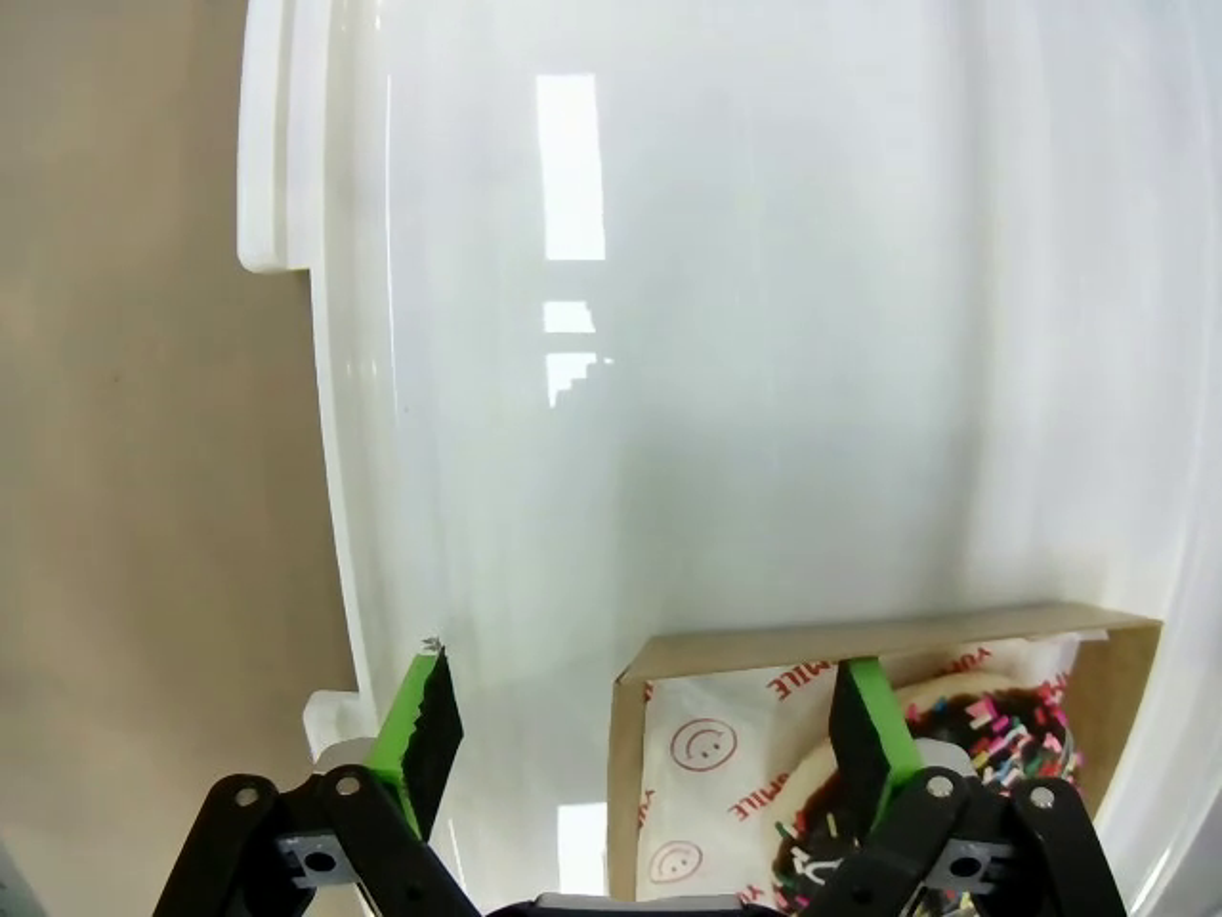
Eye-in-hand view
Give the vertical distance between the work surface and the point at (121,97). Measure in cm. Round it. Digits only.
0
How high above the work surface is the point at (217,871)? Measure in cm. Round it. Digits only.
10
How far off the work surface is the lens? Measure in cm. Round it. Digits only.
16
